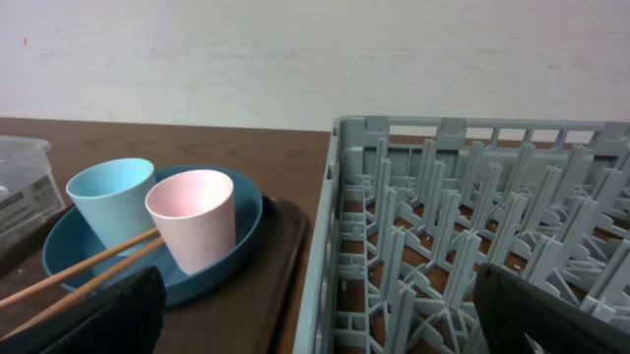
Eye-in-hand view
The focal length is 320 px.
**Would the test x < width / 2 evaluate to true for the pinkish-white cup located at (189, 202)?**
Yes.

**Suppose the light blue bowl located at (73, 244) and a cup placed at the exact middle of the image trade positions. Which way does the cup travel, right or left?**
Left.

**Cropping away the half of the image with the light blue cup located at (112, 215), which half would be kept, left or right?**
Right.

